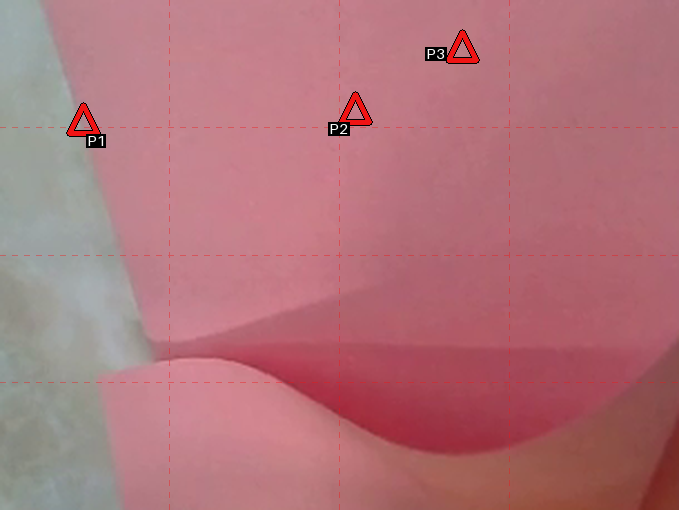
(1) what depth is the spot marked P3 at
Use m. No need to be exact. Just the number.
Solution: 0.07
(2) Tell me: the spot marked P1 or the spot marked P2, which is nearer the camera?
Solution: spot marked P2
